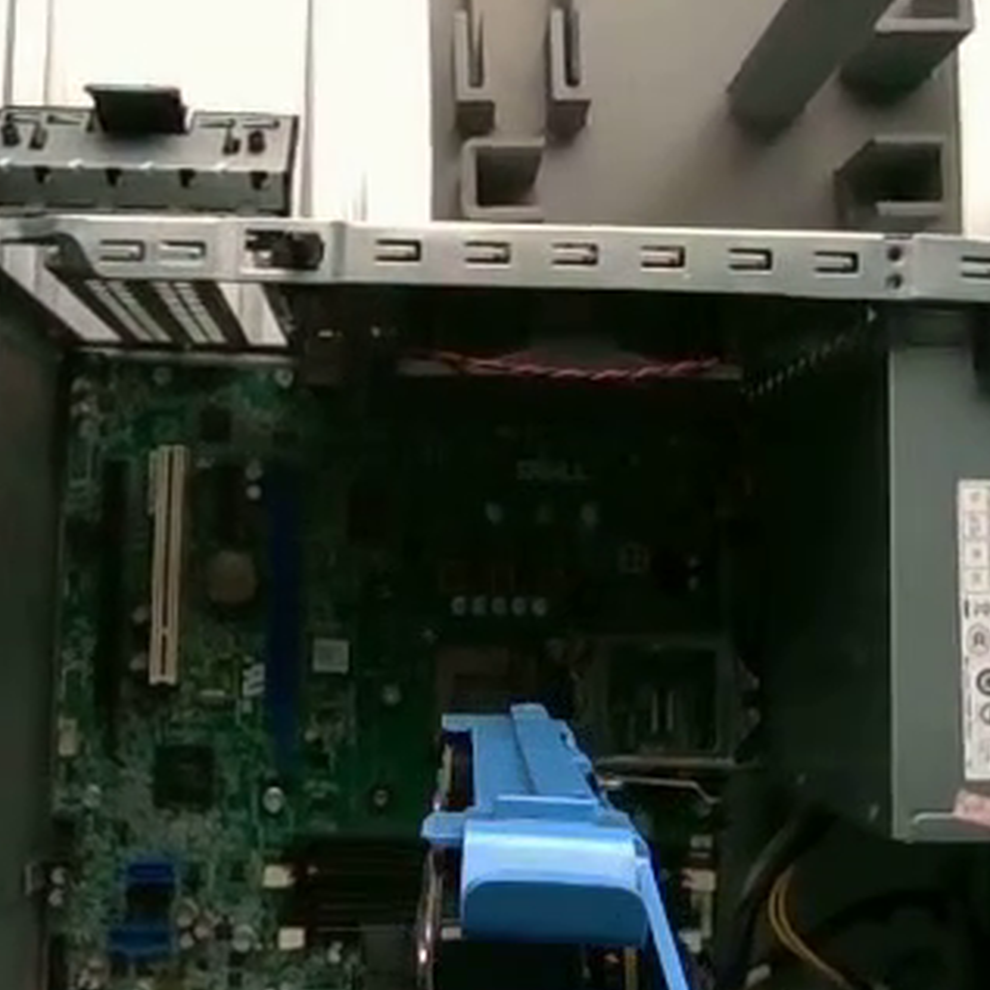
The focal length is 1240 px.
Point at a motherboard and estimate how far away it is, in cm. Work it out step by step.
Pixel: (306, 571)
Edges: (58, 692), (752, 707)
Span in pixels = √((752 - 58)² + (707 - 692)²) = 694 px
Real span ≈ 24.8 cm
Distance = focal length × real span / span in pixels = 1240 × 24.8 / 694 = 44.3 cm
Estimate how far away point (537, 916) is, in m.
0.125
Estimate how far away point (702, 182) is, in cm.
48.2
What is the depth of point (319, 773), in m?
0.447
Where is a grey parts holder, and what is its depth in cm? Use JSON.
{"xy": [702, 10], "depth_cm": 48.5}
